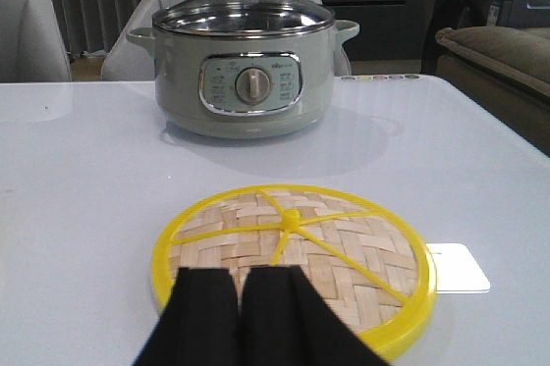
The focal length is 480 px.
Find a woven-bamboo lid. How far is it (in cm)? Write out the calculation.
Position in the image: (367, 262)
Edge pixels: (165, 228), (435, 291)
Apparent size = √((435 - 165)² + (291 - 228)²) = 277 px
Real size ≈ 21.3 cm
Depth = focal length · real size / apparent size = 480 · 21.3 / 277 = 36.9 cm
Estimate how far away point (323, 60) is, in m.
0.591
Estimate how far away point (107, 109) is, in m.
0.730
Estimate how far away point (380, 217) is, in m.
0.419
